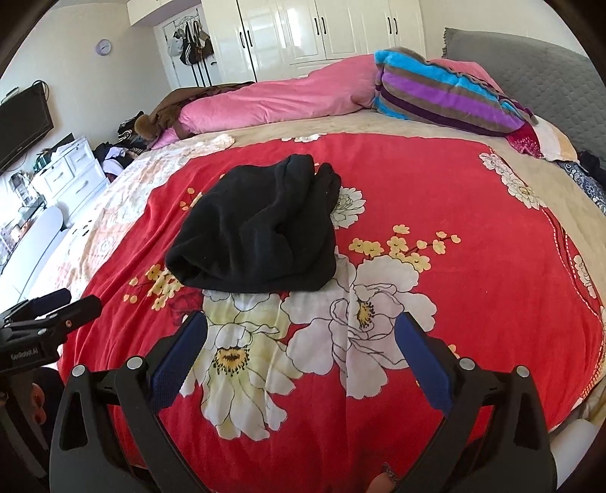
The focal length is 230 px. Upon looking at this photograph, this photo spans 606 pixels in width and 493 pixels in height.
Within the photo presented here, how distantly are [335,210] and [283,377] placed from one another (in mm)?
244

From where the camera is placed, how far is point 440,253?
0.806 feet

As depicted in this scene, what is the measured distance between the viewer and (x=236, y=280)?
24.2cm

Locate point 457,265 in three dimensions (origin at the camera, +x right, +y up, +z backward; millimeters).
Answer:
(182, -19, -227)

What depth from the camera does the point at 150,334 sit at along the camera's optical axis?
0.233 meters

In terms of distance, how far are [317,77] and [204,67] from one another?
2.732m

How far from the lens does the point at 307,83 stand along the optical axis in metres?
0.717

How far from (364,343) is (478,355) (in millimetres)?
111

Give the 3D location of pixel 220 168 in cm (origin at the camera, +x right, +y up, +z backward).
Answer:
(-19.3, 19.4, -50.7)

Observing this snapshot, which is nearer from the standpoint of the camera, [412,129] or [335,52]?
[412,129]

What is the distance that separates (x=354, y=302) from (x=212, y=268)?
15.6cm

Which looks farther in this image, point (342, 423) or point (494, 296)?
point (494, 296)

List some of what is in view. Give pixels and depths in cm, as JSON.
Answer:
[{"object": "folded black garment", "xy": [261, 235], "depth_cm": 23.0}]

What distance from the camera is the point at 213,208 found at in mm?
280

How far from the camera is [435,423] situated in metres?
0.120

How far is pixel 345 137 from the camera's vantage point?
0.512 metres

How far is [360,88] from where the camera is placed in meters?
0.676

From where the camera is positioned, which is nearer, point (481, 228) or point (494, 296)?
point (494, 296)
